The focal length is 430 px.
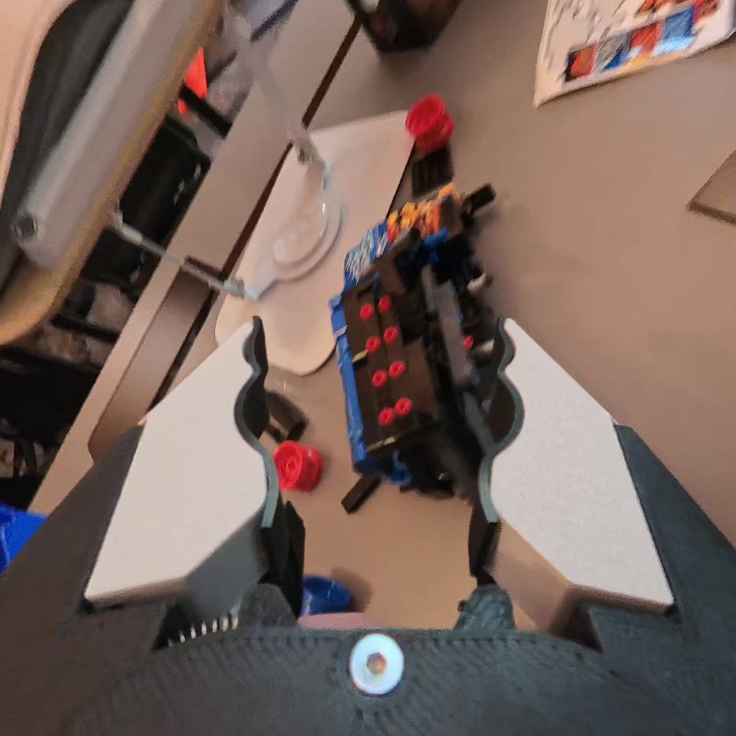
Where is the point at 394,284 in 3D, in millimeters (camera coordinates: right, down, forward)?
(11, -34, 176)

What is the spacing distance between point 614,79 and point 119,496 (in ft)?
1.042

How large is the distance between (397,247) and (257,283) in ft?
0.803

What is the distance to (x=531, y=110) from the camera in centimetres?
27.6

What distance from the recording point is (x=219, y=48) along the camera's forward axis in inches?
115.92

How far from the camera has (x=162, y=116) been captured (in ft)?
0.797

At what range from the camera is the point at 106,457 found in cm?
8.3

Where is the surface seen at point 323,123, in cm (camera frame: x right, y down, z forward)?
(-4.4, -24.4, 42.8)

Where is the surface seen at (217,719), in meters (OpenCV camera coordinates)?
(-0.016, 0.037, 0.046)

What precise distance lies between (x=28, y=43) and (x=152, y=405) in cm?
33.8

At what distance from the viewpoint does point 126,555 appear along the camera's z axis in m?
0.066

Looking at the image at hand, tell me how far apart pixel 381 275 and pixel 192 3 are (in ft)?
0.602

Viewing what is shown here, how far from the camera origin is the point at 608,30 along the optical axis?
10.17 inches

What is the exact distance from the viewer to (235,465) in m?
0.080

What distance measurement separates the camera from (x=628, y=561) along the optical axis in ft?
0.207

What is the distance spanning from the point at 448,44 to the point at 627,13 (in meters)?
0.139

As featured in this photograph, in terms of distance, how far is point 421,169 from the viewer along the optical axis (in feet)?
1.047

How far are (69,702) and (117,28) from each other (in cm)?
27.5
